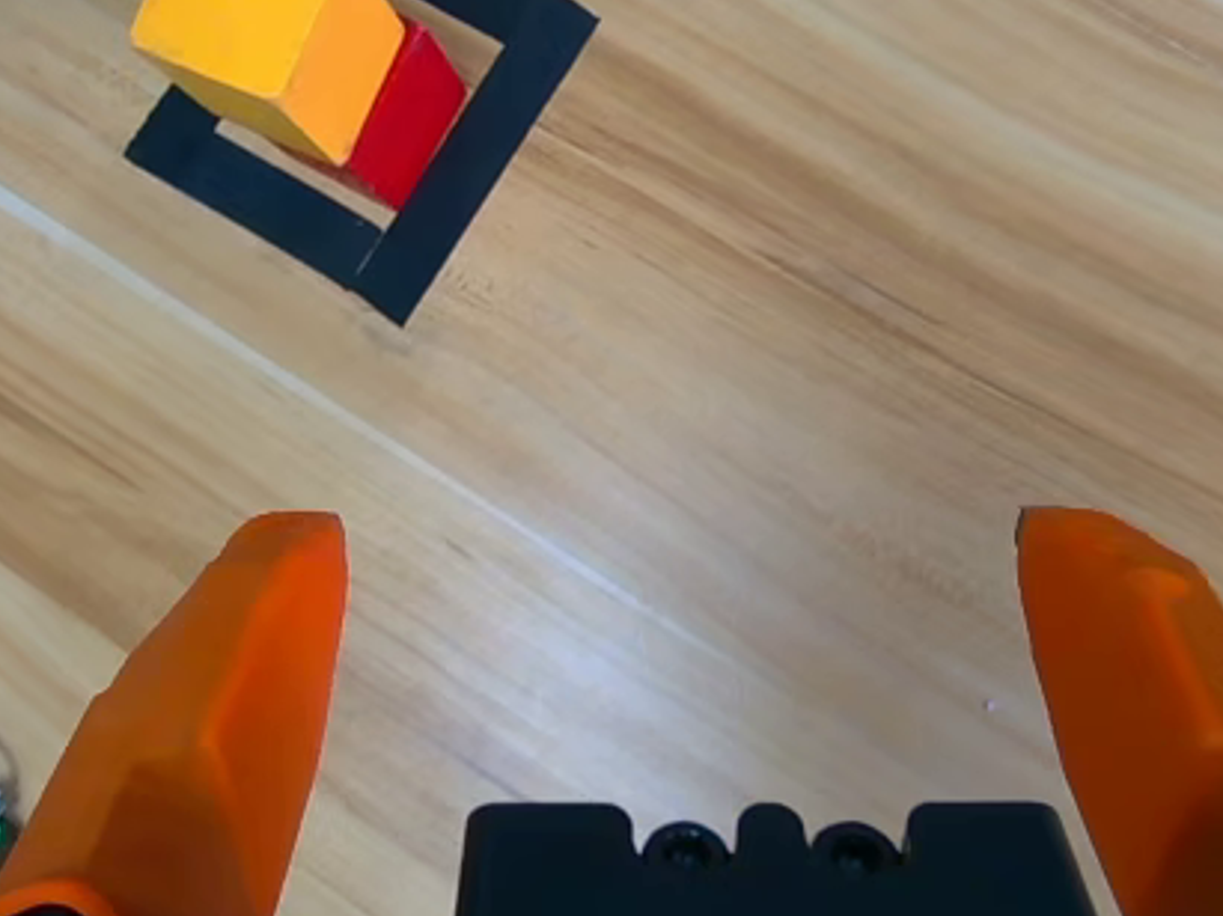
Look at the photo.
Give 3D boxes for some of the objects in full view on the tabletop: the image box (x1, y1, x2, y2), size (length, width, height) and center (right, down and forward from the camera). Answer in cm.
red cube: [345, 21, 467, 208], [4.1, 0.7, 4.0], [-5.3, -8.7, 31.2] cm

